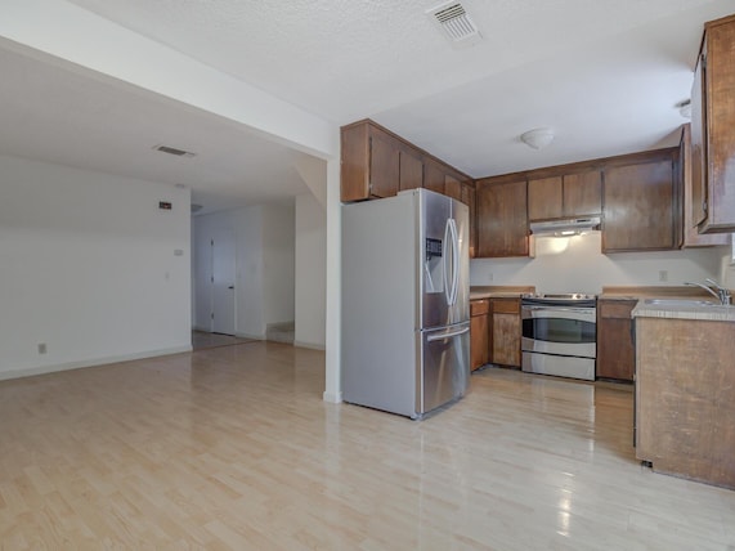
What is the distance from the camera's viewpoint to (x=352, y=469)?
221 centimetres

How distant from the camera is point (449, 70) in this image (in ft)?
8.10

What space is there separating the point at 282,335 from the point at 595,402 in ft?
15.5

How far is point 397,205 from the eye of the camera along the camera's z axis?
3.06 metres

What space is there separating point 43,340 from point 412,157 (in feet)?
15.6

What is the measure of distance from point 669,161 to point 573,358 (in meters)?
2.24

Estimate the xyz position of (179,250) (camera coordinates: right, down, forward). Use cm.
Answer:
(-287, -38, 586)

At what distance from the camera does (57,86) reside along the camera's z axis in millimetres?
2713

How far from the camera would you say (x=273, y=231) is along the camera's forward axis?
7049 millimetres

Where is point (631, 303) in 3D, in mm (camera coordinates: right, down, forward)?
(2627, 275, 3788)

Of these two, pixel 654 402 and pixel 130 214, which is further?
pixel 130 214

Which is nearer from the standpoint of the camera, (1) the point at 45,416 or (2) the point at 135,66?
(2) the point at 135,66

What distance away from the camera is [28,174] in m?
4.49

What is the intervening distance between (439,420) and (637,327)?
1517 mm

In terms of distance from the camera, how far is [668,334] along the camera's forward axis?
6.92 ft

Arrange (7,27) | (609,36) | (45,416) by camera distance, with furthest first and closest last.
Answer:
1. (45,416)
2. (609,36)
3. (7,27)

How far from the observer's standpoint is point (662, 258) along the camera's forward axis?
4139mm

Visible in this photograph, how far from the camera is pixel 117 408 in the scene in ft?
10.8

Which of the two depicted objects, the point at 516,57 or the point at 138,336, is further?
the point at 138,336

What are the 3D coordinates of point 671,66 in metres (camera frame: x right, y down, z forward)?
(1.88, -1.30, 2.36)

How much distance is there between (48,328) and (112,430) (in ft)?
8.74

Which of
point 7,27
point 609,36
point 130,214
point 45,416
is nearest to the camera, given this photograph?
point 7,27

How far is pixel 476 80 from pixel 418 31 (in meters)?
0.65
